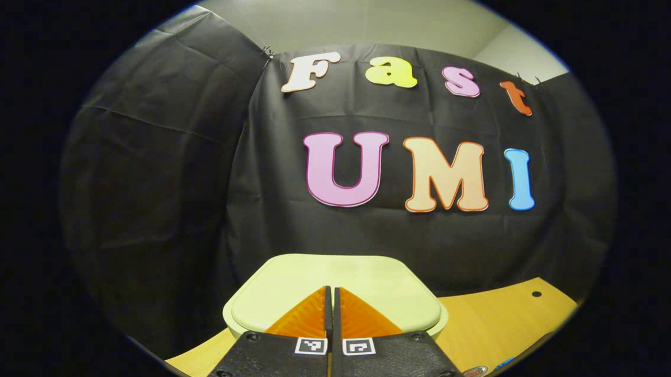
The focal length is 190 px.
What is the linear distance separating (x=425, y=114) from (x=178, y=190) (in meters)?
0.873

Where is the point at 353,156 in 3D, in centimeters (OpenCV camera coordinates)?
(6.0, -12.0, 60.0)

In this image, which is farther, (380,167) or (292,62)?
(292,62)

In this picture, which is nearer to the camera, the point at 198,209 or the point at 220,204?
the point at 198,209

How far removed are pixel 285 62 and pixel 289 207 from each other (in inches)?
32.22

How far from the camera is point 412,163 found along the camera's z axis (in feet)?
1.844

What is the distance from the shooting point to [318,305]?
0.109 meters

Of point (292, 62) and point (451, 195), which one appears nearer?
point (451, 195)

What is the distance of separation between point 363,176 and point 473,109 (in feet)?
1.852

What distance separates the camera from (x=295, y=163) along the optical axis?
640mm

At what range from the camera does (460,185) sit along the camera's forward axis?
1.721 ft

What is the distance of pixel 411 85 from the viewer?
592mm

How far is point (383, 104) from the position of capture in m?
0.600

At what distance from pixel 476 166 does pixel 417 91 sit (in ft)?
1.269

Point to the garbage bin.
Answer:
[336, 279]

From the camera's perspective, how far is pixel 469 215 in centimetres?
51.4

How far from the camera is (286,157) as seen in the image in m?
0.649

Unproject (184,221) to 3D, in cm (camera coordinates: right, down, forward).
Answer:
(-49.2, 11.4, 45.1)
